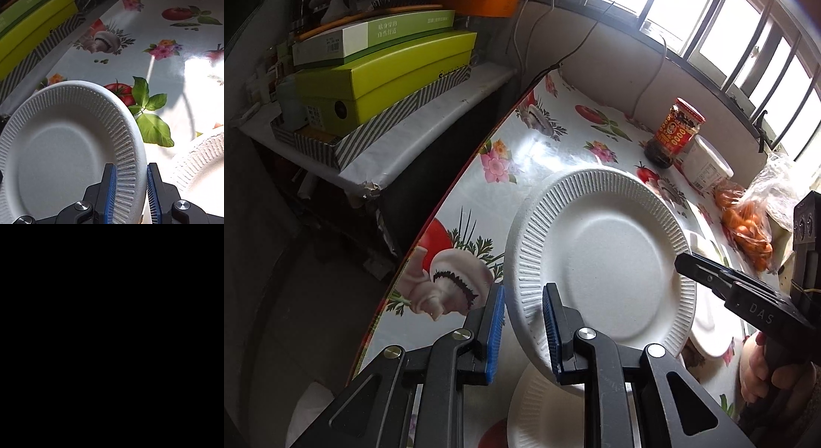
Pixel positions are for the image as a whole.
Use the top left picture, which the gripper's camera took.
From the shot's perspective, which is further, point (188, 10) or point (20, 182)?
point (188, 10)

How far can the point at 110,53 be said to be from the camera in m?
0.309

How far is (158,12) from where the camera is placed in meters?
0.353

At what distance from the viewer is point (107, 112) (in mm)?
148

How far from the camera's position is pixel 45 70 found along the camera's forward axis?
37.9 centimetres

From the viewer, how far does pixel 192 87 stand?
8.17 inches

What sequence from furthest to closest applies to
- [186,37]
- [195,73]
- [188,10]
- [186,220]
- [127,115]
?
[188,10], [186,37], [195,73], [127,115], [186,220]

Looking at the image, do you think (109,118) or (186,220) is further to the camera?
(109,118)

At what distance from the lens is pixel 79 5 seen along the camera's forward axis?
0.471 metres

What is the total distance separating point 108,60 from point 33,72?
0.191 metres

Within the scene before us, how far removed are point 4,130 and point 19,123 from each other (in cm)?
2.2

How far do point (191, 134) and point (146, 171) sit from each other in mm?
83

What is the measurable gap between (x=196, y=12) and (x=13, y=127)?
1.240ft

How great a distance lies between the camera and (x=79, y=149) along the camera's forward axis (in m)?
0.156

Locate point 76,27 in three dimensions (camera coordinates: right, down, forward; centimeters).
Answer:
(-9.7, -22.4, 46.0)

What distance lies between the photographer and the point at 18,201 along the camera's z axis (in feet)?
0.515

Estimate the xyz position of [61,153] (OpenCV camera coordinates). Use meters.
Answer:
(-0.046, 0.037, 0.163)
